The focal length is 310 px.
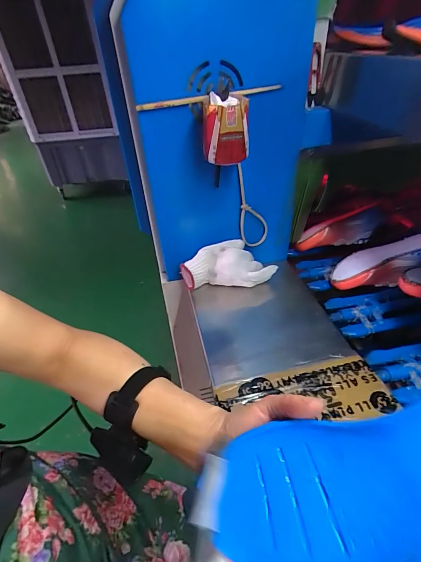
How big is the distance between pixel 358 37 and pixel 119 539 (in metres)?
0.84

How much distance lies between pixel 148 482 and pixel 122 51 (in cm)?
61.7

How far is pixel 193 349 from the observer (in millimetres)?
784

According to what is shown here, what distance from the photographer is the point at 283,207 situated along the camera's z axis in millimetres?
725

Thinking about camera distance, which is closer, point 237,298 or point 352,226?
point 237,298

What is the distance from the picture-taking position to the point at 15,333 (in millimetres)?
286

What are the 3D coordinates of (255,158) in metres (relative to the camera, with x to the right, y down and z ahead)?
(0.091, -0.248, 0.635)

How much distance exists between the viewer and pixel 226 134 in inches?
17.98

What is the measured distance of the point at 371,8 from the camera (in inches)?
24.91

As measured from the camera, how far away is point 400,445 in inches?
7.44

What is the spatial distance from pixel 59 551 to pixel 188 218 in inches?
27.16

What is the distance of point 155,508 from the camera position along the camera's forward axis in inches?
16.25

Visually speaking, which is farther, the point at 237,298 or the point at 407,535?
the point at 237,298

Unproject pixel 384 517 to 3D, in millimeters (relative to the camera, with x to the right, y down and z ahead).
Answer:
(103, 140, 185)

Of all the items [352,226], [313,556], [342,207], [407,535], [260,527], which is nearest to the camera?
[407,535]

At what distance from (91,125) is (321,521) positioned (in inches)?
113.08

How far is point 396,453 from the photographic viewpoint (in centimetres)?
19.0

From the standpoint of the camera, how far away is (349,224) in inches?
30.21

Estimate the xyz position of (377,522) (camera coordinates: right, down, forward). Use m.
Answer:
(0.100, 0.144, 0.186)

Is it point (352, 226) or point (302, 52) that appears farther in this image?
point (352, 226)

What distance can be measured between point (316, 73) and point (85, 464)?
0.69 metres

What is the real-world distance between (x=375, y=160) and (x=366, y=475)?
669 mm

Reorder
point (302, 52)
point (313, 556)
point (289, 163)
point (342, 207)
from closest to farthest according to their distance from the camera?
1. point (313, 556)
2. point (302, 52)
3. point (289, 163)
4. point (342, 207)
